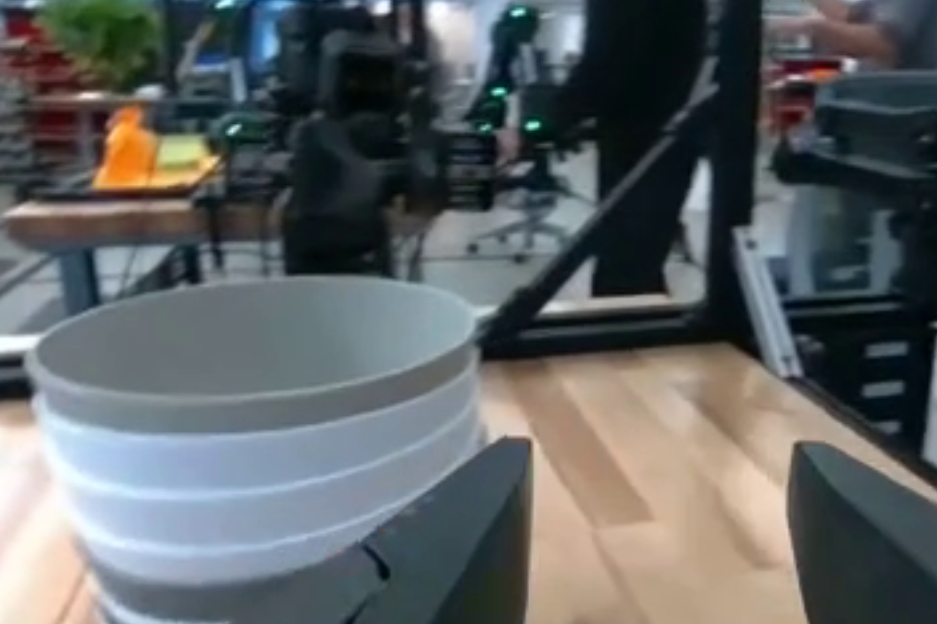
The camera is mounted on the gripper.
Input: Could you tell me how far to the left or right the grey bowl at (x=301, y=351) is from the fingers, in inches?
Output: Left by 5.8 inches.
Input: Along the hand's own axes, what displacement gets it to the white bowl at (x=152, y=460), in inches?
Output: Left by 5.8 inches, then down by 2.8 inches, then forward by 5.4 inches.
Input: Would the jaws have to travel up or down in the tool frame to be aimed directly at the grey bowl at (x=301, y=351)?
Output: Down.
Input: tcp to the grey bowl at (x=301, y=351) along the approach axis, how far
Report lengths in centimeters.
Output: 26.8 centimeters.
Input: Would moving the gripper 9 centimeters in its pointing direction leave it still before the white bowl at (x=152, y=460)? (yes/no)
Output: Yes.
